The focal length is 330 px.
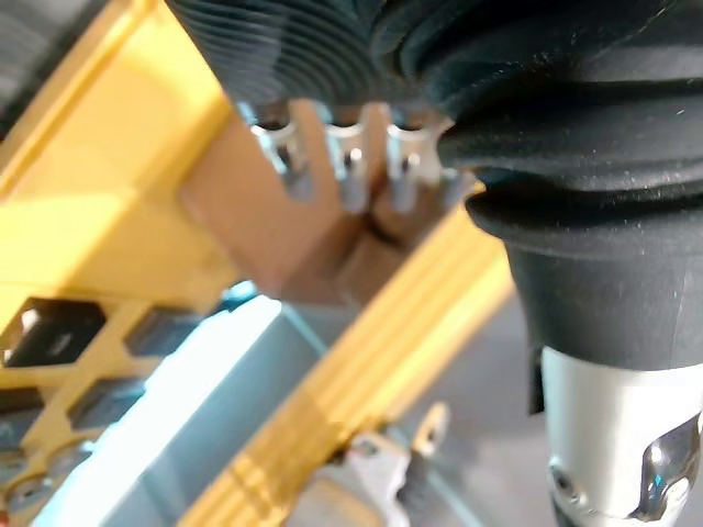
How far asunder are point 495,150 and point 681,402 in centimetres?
8.3

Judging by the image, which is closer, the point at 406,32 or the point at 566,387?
the point at 406,32

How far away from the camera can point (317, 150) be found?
492 mm

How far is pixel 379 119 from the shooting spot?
1.535 ft

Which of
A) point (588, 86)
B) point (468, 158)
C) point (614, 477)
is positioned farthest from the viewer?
point (614, 477)

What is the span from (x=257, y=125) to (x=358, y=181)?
2.01 inches

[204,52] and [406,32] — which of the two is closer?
[406,32]

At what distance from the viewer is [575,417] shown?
0.101 meters

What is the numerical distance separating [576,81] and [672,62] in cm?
1.2

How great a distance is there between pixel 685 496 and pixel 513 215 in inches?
4.78

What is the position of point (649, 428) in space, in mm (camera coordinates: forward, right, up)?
(92, 79, -42)

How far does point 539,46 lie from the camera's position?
5.3 cm

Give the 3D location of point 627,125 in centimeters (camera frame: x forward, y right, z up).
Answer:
(5.1, 4.0, 2.3)

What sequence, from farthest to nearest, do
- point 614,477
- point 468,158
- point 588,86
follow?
point 614,477 → point 468,158 → point 588,86

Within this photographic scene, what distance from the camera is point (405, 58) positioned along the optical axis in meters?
0.072

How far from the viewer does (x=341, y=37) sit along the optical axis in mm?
76

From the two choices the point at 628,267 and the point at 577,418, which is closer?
the point at 628,267

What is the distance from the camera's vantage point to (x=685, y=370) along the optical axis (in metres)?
0.081

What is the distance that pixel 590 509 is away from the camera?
119 mm

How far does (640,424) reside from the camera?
0.299 ft

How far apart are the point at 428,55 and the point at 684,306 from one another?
0.240 ft

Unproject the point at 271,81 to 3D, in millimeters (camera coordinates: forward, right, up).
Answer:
(97, -26, 56)

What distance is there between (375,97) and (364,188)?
0.237 ft
